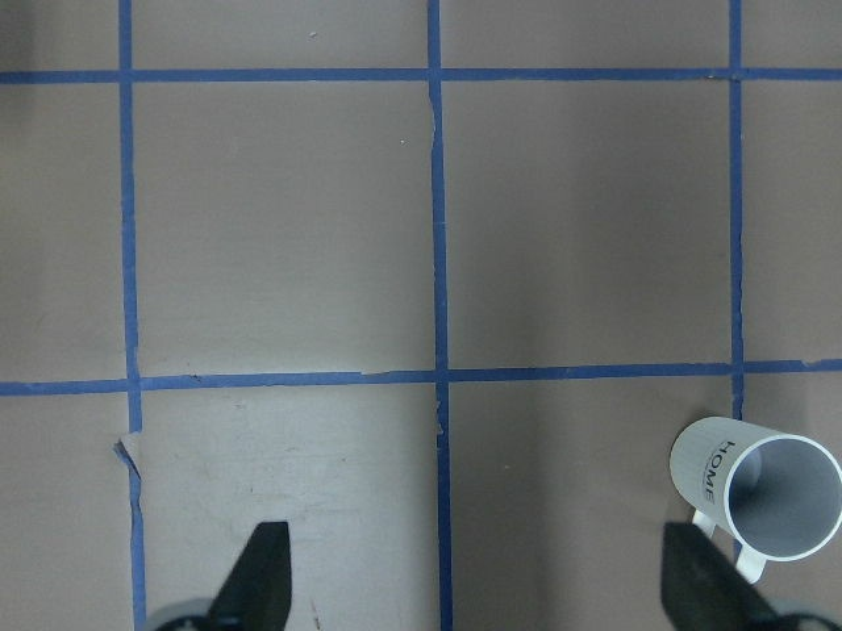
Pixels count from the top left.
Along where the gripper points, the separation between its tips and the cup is 12 in.
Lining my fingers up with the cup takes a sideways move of 10 in right.
